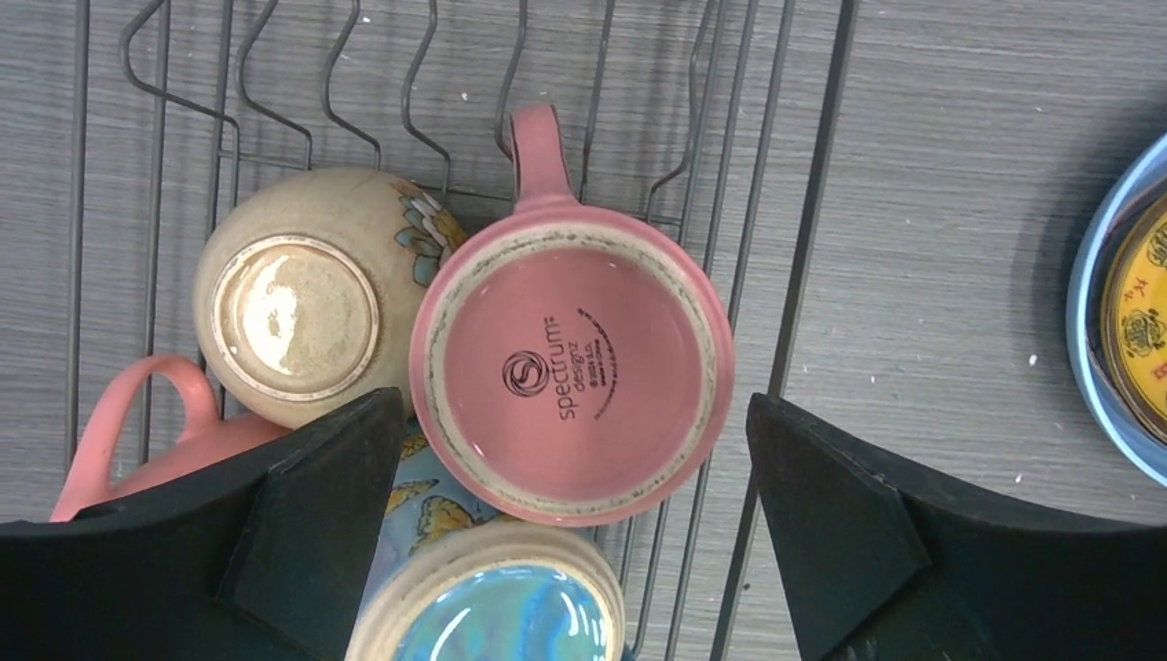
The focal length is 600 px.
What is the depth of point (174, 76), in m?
0.27
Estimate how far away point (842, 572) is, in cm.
9.4
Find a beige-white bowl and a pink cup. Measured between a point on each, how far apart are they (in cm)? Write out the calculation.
Beige-white bowl: pixel (326, 254), depth ≈ 20.0 cm
Pink cup: pixel (573, 343), depth ≈ 15.4 cm
Difference across the image ≈ 8.9 cm
Depth difference = 20.0 - 15.4 = 4.6 cm
Distance = √(difference across the image² + depth difference²) = √(8.9² + 4.6²) = 10.0 cm
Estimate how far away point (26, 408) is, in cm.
29.6
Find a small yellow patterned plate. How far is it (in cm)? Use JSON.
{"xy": [1131, 320], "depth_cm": 27.8}
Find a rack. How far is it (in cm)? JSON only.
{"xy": [241, 124], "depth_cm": 27.7}
